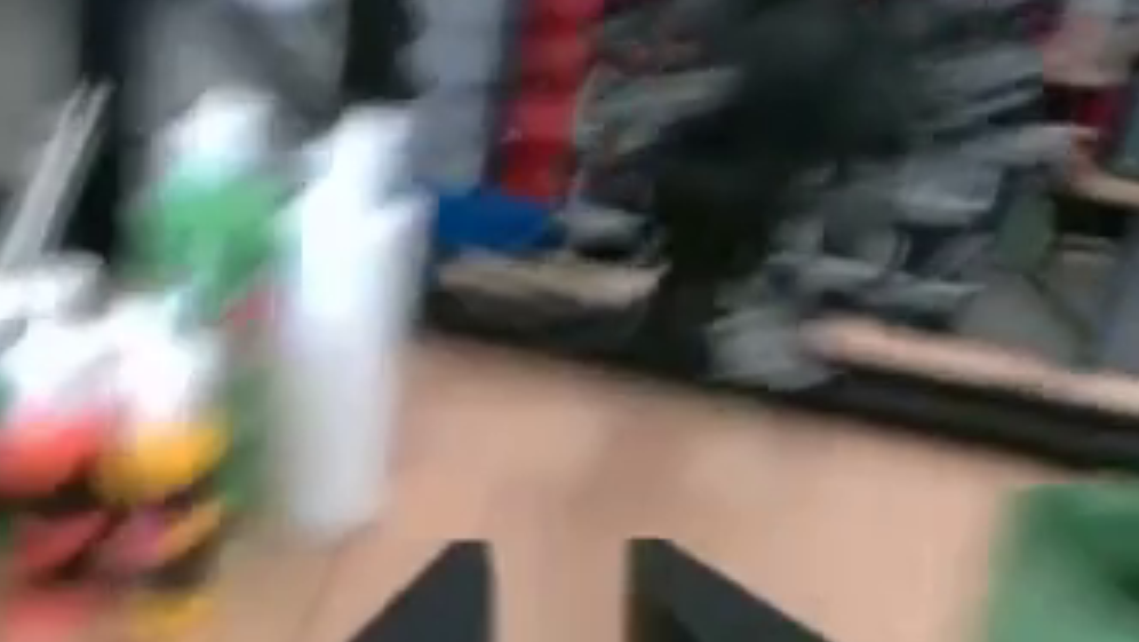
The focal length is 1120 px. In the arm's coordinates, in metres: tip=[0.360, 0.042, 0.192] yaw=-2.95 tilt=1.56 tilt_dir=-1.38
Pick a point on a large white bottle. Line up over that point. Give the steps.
Large white bottle: at (351, 279)
Spot straight below the gripper: below the image
Error right in the image ≈ -0.039 m
Error up in the image ≈ 0.305 m
Image right, in the arm's axes = (cos(yaw), sin(yaw)) = (cos(-2.95), sin(-2.95)) = (-0.982, -0.190)
Image up, in the arm's axes = (-sin(yaw), cos(yaw)) = (0.190, -0.982)
Move = error right × image right + error up × image up = -0.039 × (-0.982, -0.190) + 0.305 × (0.190, -0.982) = (0.096, -0.292) m
Target = tip + move = (0.360, 0.042) + (0.096, -0.292) = (0.456, -0.250) m
Length of the move = √(0.096² + (-0.292)²) = 0.307 m
Lined up already (within 0.02 m)? 0.307 ≥ 0.02, so no
